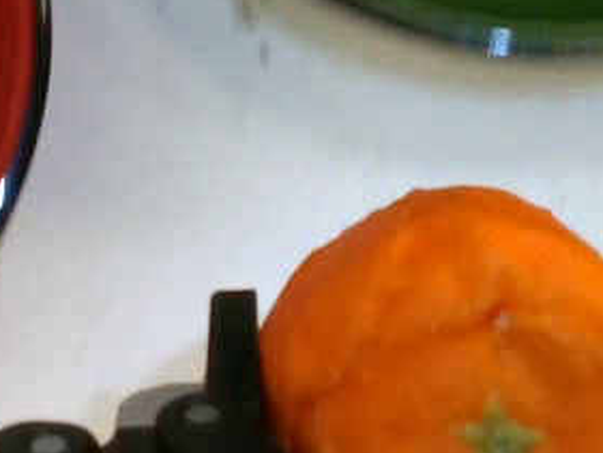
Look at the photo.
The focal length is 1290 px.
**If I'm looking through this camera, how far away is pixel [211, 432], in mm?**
130 millimetres

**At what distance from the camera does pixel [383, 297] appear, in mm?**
154 millimetres

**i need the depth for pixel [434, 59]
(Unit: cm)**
35.1 centimetres

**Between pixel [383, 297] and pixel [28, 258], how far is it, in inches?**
7.7 inches

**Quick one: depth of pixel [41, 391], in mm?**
326 millimetres

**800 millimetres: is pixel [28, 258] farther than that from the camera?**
no

